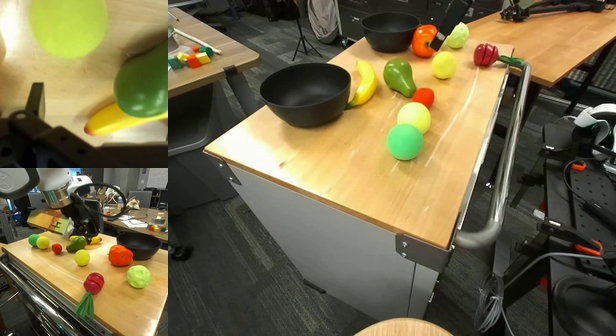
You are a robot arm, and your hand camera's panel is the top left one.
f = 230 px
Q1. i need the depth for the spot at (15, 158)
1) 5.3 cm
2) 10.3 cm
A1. 2

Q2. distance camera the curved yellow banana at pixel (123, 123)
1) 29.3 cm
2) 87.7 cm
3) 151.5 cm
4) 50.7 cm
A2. 1

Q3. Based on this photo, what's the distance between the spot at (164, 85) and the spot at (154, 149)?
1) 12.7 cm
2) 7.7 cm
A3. 1

